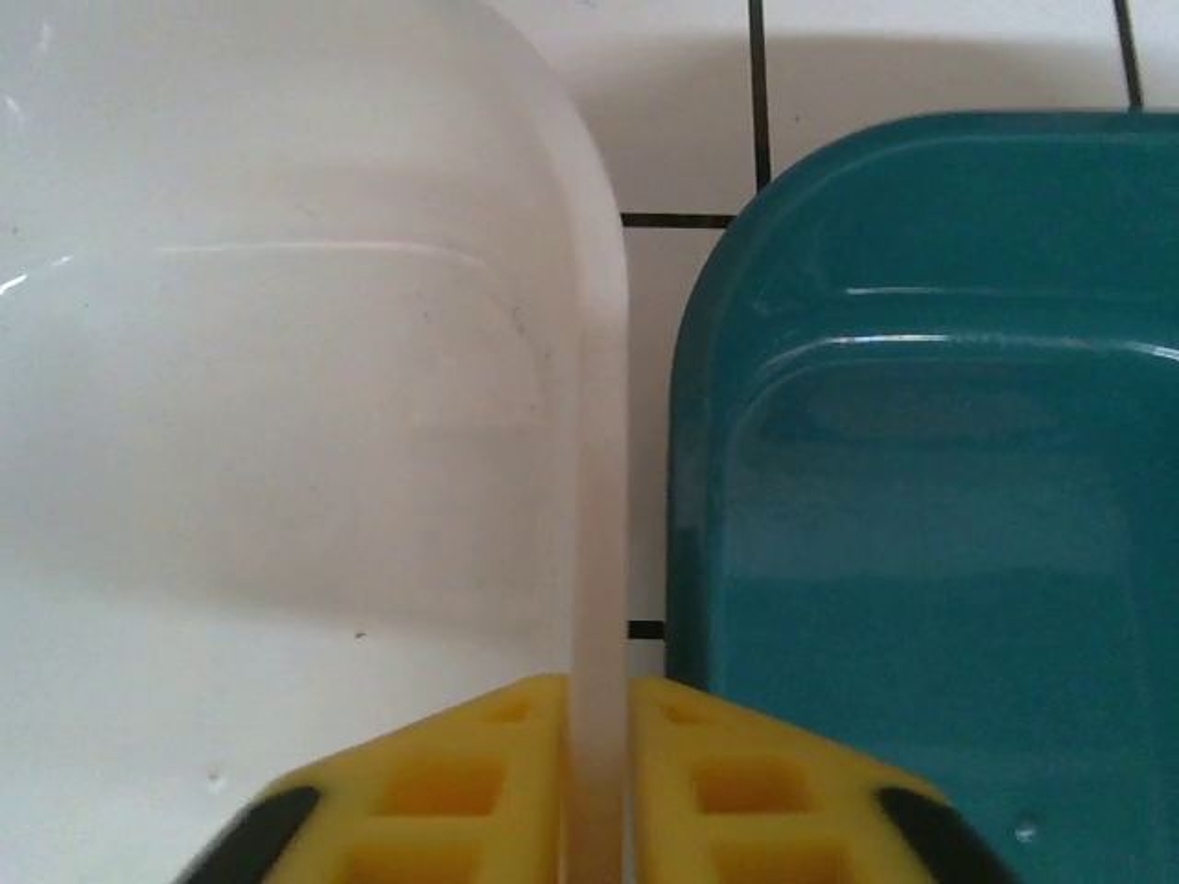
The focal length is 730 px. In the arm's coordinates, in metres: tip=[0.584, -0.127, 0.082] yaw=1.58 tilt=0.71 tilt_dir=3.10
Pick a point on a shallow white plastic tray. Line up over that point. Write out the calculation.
Shallow white plastic tray: pixel (279, 369)
Spot straight below the gripper: (596, 711)
Offset right in the image ≈ -0.071 m
Offset up in the image ≈ 0.070 m
Image right, in the arm's axes = (cos(yaw), sin(yaw)) = (cos(1.58), sin(1.58)) = (-0.009, 1.000)
Image up, in the arm's axes = (-sin(yaw), cos(yaw)) = (-1.000, -0.009)
Move = offset right * image right + offset up * image up = -0.071 * (-0.009, 1.000) + 0.070 * (-1.000, -0.009) = (-0.069, -0.072) m
Target = tip + move = (0.584, -0.127) + (-0.069, -0.072) = (0.515, -0.199) m
Length of the move = sqrt((-0.069)^2 + (-0.072)^2) = 0.100 m
Lined up to begin with (within 0.02 m)? 0.100 >= 0.02, so no
